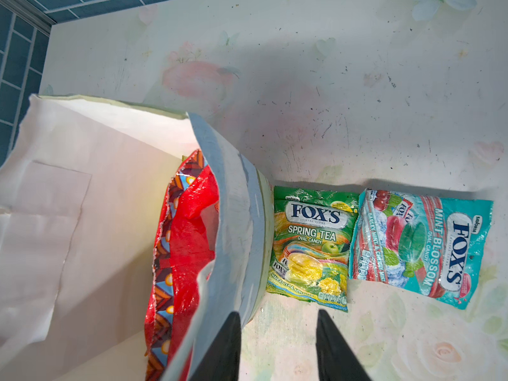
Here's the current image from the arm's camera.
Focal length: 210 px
As seen in the photo, from the gripper the paper bag at pixel x=61, y=229 is off to the left.
depth from camera, the teal packet at pixel x=419, y=237 vs the paper bag at pixel x=61, y=229: farther
To bring the teal packet at pixel x=419, y=237 to the horizontal middle of the image, push it to the left.
